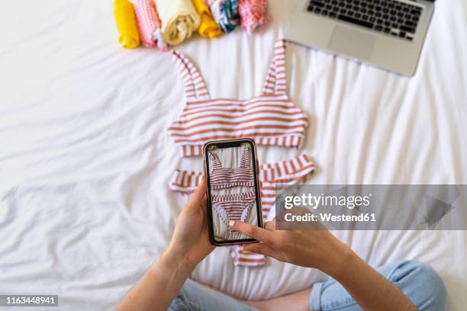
lens-to-smartphone at (232, 189) distance ... 0.863 m
lens-to-spot at (56, 202) distance ... 1.033 m
lens-to-spot at (130, 39) distance ... 1.151 m
